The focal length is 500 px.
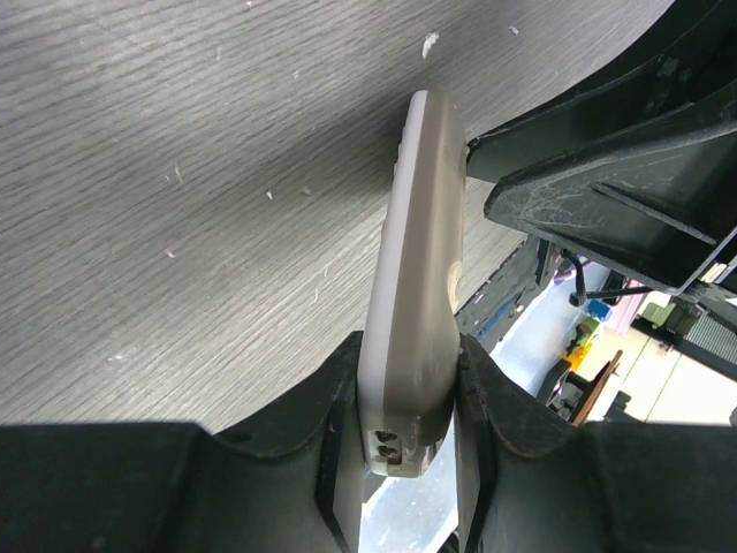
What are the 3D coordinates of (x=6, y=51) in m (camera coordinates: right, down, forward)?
(-0.063, -0.040, 0.093)

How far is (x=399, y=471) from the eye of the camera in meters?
0.119

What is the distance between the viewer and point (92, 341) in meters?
0.134

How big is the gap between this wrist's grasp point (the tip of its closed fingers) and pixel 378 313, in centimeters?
3.9

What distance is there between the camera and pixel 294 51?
13.8 centimetres

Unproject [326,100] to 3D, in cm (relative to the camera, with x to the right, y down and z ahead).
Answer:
(-1.3, -5.5, 15.6)

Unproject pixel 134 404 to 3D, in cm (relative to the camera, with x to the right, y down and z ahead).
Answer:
(-7.0, 3.9, 15.5)

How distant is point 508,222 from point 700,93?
0.308 feet

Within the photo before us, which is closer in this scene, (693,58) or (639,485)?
(639,485)

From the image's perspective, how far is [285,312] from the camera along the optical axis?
0.191 meters

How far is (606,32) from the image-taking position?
0.309 m

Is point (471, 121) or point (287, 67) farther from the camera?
point (471, 121)

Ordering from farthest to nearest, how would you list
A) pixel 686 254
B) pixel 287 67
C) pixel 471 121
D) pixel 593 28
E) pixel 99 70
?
pixel 593 28 → pixel 471 121 → pixel 686 254 → pixel 287 67 → pixel 99 70

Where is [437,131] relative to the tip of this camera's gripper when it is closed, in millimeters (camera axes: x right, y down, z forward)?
(11, -65, 10)

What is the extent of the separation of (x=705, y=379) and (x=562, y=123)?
4.728 meters

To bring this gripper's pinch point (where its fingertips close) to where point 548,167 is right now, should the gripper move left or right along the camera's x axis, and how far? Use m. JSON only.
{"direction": "right", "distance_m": 0.047}

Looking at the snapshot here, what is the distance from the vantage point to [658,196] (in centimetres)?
16.2

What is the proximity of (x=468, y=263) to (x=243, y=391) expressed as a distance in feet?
0.548

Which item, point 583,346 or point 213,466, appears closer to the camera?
point 213,466

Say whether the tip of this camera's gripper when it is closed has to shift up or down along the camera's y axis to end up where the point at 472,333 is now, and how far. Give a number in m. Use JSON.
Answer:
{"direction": "down", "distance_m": 0.026}

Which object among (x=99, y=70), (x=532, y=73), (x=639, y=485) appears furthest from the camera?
(x=532, y=73)

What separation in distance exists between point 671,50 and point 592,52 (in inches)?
6.13

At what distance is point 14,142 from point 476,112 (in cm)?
18.2

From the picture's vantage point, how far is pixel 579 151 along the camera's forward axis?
0.507 feet

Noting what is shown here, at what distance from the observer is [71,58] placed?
10.1 cm

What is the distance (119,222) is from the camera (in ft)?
0.409
